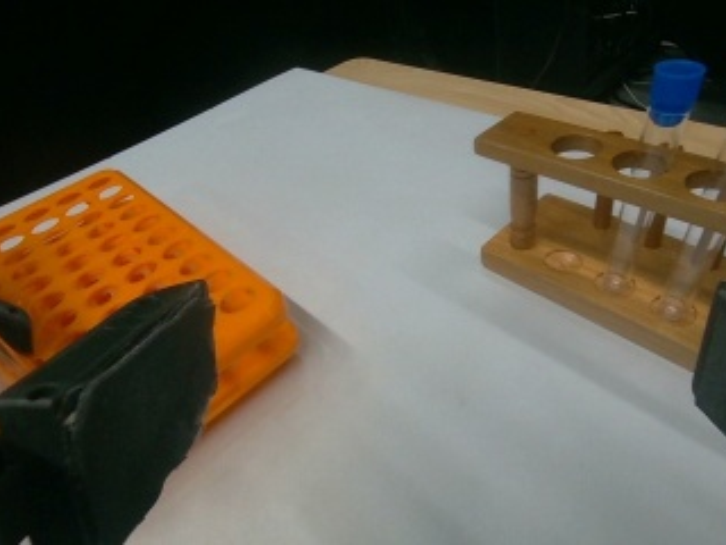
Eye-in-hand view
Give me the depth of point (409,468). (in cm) Around 21 centimetres
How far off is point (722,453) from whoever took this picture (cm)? Around 18 centimetres
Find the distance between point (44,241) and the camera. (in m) Around 0.33 metres
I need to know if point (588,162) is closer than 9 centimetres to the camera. No
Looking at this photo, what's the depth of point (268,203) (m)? Around 0.40 metres
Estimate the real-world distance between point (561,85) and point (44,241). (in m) Around 1.54 metres
